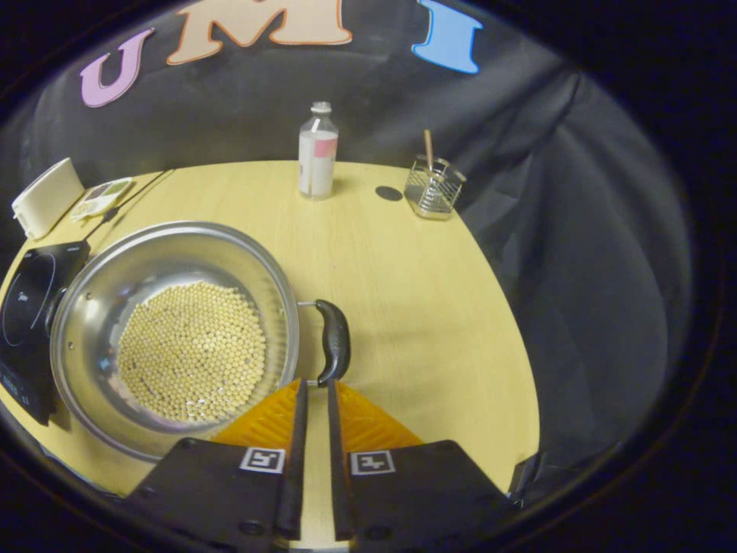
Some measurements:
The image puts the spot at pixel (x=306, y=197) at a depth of 416 millimetres.
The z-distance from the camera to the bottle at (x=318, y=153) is 346 millimetres.
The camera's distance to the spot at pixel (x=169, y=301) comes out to 227 millimetres.
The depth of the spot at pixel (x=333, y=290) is 307 millimetres.
